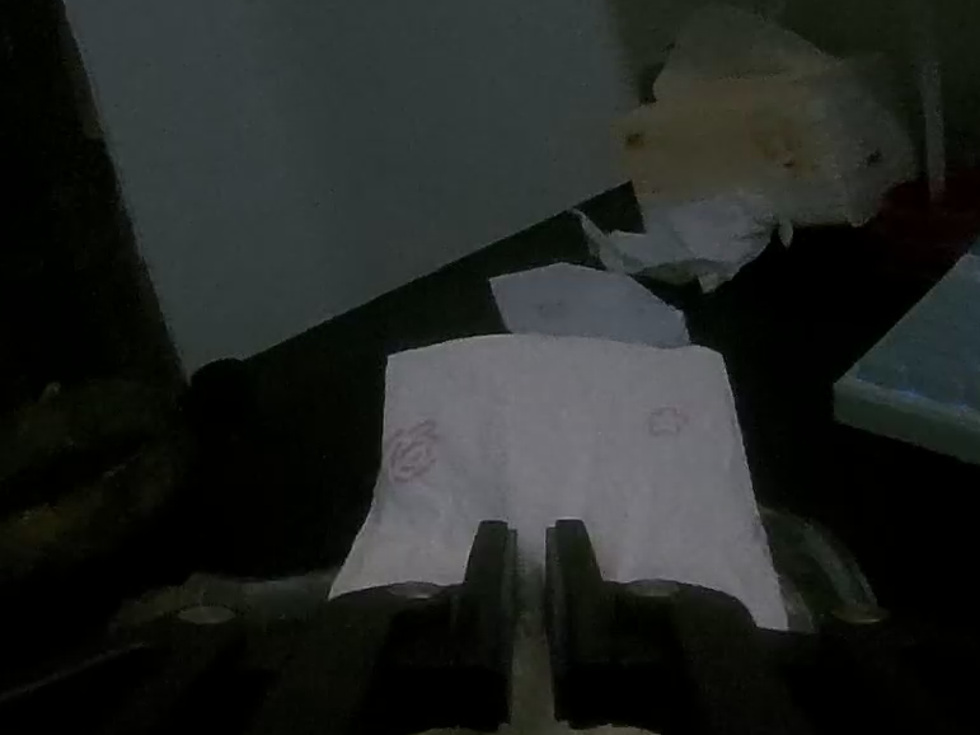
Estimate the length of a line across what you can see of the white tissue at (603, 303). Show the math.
Physical span: about 9.3 cm
Endpoints: (492, 293), (679, 311)
Span in the image = sqrt((679 - 492)^2 + (311 - 293)^2) = 188 px
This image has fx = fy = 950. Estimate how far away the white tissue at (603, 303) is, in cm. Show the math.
Distance from the camera = focal length * physical span / span in the image = 950 * 9.3 / 188 = 47.0 cm
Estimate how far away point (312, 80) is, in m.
1.34
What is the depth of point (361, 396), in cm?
50.0
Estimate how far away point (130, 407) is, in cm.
47.5
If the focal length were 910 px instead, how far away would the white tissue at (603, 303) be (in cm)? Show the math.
Distance from the camera = focal length * physical span / span in the image = 910 * 9.3 / 188 = 45.0 cm
